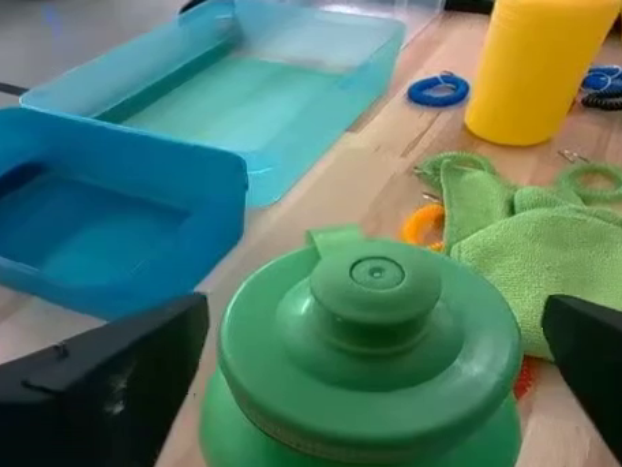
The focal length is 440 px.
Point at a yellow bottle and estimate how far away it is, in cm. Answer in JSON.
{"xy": [547, 33], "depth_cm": 33.5}
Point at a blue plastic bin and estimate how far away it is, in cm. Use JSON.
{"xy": [83, 210], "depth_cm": 37.4}
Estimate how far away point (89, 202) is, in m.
0.38
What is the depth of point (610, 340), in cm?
8.7
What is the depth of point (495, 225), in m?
0.30
